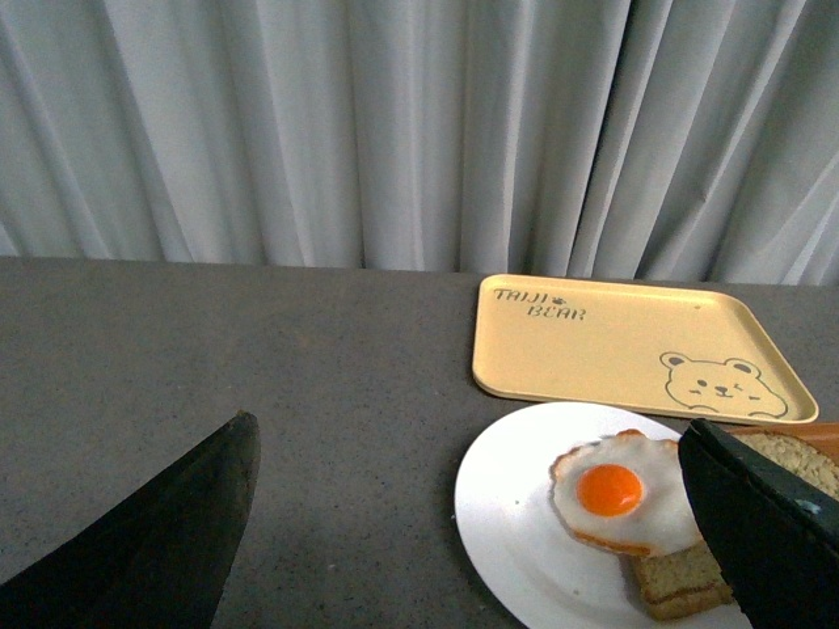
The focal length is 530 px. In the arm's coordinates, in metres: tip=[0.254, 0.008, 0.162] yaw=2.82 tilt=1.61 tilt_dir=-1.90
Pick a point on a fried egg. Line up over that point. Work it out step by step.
Fried egg: at (619, 485)
Where the gripper would land: below the image
Error right in the image ≈ 0.133 m
Error up in the image ≈ 0.178 m
Image right, in the arm's axes = (cos(yaw), sin(yaw)) = (cos(2.82), sin(2.82)) = (-0.949, 0.316)
Image up, in the arm's axes = (-sin(yaw), cos(yaw)) = (-0.316, -0.949)
Move = error right × image right + error up × image up = 0.133 × (-0.949, 0.316) + 0.178 × (-0.316, -0.949) = (-0.182, -0.127) m
New position = tip + move = (0.254, 0.008) + (-0.182, -0.127) = (0.072, -0.119) m
Length of the move = √((-0.182)² + (-0.127)²) = 0.222 m
Lined up to begin with (within 0.02 m)? 0.222 ≥ 0.02, so no
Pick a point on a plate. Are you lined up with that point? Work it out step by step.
Plate: at (552, 579)
Where the gripper would land: below the image
Error right in the image ≈ 0.084 m
Error up in the image ≈ 0.137 m
Image right, in the arm's axes = (cos(yaw), sin(yaw)) = (cos(2.82), sin(2.82)) = (-0.949, 0.316)
Image up, in the arm's axes = (-sin(yaw), cos(yaw)) = (-0.316, -0.949)
Move = error right × image right + error up × image up = 0.084 × (-0.949, 0.316) + 0.137 × (-0.316, -0.949) = (-0.123, -0.103) m
New position = tip + move = (0.254, 0.008) + (-0.123, -0.103) = (0.131, -0.095) m
Length of the move = √((-0.123)² + (-0.103)²) = 0.160 m
Lined up (within 0.02 m)? 0.160 ≥ 0.02, so no
